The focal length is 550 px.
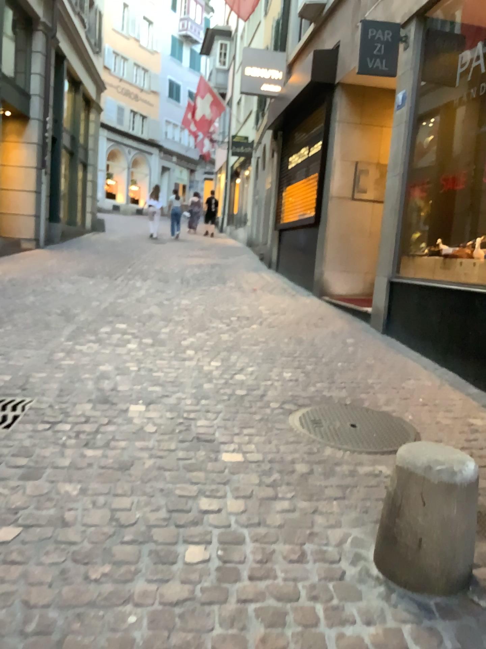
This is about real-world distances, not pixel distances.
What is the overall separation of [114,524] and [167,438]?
2.59ft

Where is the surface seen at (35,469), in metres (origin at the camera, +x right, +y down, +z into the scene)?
(-0.90, 0.66, 2.38)

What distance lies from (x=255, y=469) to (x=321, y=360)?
209 centimetres

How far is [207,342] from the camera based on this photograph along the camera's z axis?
185 inches

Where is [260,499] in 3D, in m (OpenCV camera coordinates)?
(0.08, 0.76, 2.27)

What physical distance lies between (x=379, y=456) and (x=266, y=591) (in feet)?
3.93

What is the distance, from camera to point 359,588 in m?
1.76

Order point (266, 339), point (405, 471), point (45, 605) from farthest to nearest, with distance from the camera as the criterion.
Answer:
point (266, 339) > point (405, 471) > point (45, 605)

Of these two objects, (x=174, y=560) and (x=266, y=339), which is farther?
(x=266, y=339)

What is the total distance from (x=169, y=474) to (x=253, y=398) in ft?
3.77

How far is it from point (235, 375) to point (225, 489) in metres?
1.62

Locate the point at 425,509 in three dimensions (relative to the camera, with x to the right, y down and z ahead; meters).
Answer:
(0.58, 0.61, 1.73)

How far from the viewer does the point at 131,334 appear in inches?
186

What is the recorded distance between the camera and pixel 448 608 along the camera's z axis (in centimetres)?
171

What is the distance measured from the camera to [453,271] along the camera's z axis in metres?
4.68

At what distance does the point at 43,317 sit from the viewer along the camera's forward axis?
494 cm

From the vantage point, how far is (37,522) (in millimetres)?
1997

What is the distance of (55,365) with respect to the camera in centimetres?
384

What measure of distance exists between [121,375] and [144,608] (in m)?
2.24

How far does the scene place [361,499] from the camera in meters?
2.32

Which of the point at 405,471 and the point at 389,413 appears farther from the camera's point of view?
the point at 389,413

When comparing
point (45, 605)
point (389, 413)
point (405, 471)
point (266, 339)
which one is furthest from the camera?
point (266, 339)

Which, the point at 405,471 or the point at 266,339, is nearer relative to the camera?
the point at 405,471
